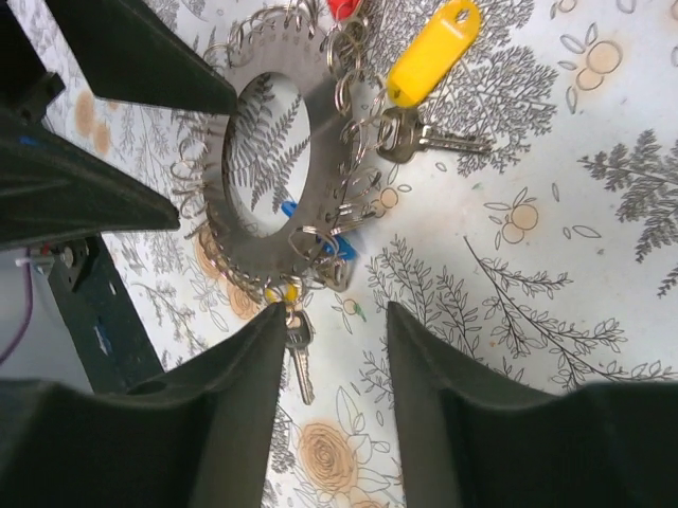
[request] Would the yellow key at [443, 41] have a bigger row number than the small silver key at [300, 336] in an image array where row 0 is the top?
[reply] no
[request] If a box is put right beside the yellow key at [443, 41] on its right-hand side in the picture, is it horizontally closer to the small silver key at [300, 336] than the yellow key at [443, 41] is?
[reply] no
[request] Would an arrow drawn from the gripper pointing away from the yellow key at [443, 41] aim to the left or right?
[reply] left
